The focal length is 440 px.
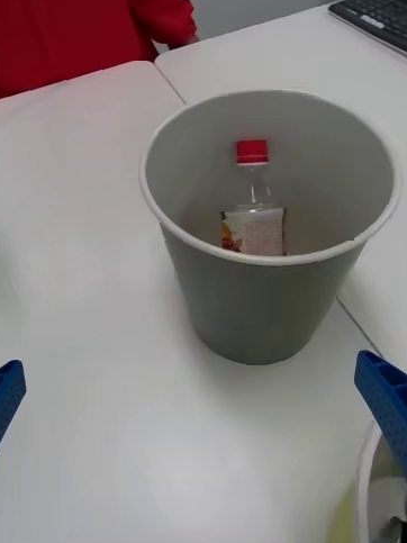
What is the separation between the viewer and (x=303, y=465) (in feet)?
1.431

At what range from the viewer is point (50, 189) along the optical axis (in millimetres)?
656

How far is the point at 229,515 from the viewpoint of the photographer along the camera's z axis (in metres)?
0.414

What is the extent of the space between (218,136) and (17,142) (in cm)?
44.5

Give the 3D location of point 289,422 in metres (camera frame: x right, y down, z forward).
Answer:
(0.087, 0.152, 0.459)

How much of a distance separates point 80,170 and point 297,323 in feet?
1.452

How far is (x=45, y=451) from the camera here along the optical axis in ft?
1.452

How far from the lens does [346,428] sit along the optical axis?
0.453m

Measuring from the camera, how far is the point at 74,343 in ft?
1.678

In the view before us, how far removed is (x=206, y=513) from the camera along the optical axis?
1.361 feet

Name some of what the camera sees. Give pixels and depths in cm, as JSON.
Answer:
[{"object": "black computer keyboard", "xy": [405, 28], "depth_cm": 85.1}]

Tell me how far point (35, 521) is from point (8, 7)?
0.787 metres

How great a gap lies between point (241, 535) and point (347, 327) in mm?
241

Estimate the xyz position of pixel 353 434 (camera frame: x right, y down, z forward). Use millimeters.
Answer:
(148, 160, 450)

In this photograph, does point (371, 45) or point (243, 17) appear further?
point (243, 17)

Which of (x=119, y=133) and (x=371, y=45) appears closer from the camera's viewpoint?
(x=119, y=133)

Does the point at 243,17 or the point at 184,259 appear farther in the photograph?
the point at 243,17

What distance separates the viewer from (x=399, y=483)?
38.5cm
